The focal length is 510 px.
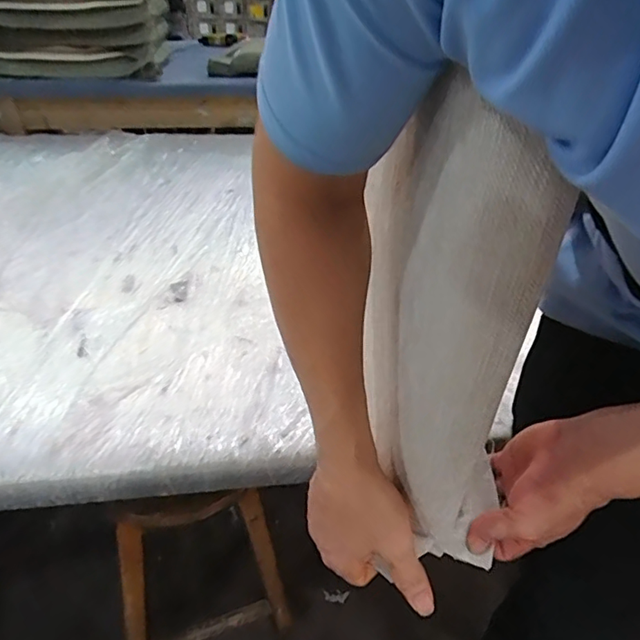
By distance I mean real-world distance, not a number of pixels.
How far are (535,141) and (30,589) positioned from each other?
1.221m

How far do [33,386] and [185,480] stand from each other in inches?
8.72

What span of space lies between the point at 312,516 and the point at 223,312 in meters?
0.349

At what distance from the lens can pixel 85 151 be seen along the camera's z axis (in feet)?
3.935

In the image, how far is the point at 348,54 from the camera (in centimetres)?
26.4

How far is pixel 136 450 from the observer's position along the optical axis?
0.510 meters

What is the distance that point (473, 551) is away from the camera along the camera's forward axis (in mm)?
452

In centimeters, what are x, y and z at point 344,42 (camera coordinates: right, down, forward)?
(1.2, -14.1, 26.0)

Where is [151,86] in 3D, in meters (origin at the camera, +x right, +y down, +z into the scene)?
(-0.455, -0.631, 1.386)

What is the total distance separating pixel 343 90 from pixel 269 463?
360 mm

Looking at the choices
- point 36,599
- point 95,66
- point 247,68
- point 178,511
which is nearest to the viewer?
point 178,511

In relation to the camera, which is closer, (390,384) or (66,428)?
(390,384)

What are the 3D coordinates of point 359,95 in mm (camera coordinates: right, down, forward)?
(22, -123, 282)

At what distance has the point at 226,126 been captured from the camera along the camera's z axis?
1486 millimetres

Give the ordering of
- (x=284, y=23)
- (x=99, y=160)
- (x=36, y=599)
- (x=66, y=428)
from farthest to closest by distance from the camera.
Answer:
(x=99, y=160) > (x=36, y=599) > (x=66, y=428) > (x=284, y=23)

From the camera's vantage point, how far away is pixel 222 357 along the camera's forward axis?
0.627 metres

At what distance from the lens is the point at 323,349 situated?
39.0 centimetres

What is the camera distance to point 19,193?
0.990m

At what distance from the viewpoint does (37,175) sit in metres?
1.093

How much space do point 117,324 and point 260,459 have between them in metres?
0.295

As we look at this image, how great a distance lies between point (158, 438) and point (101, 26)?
120.0 cm

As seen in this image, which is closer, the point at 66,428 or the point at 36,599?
the point at 66,428

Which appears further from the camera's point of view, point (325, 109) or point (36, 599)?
point (36, 599)
